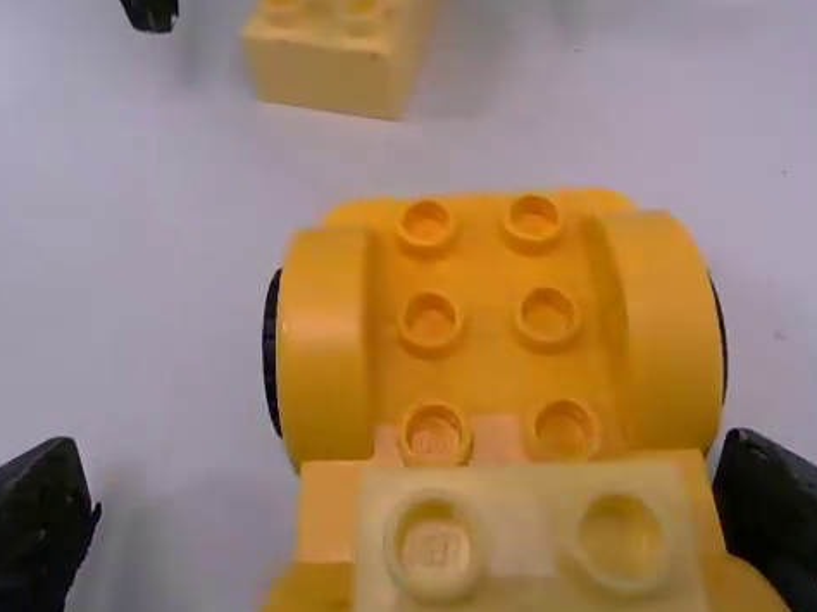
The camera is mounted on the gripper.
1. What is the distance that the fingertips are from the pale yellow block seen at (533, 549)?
approx 3.5 centimetres
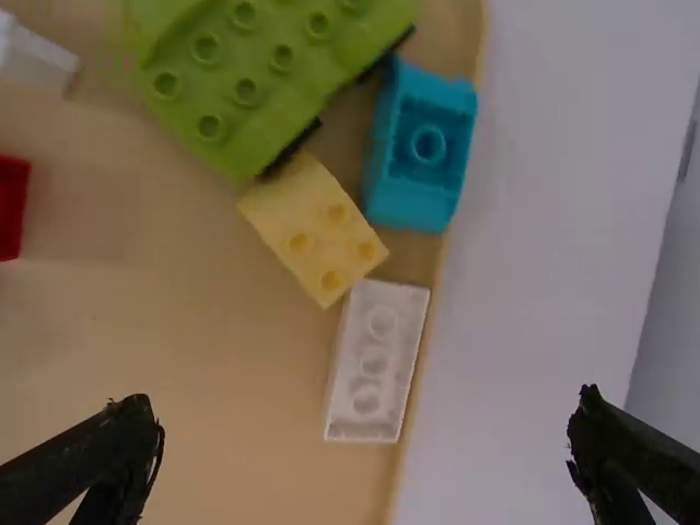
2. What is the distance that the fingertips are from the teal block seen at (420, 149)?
approx 10.0 centimetres
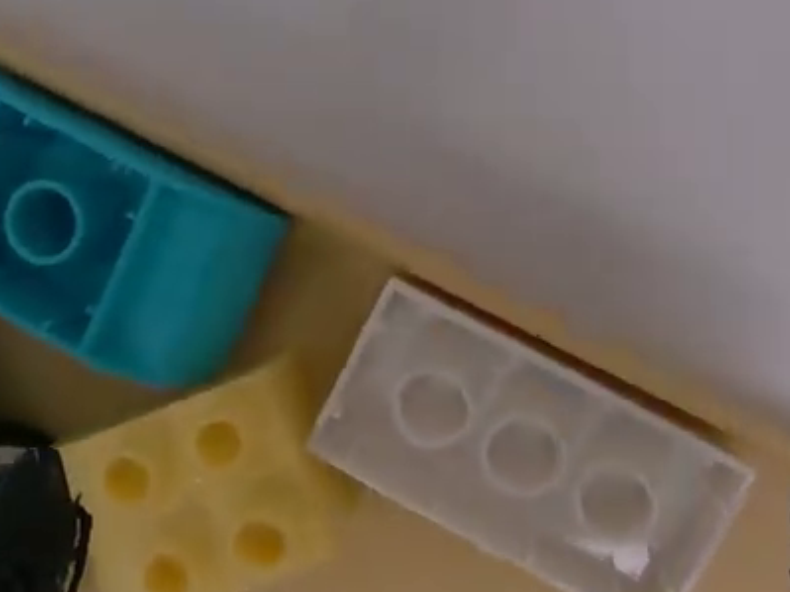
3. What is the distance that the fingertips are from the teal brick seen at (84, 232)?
approx 6.7 centimetres
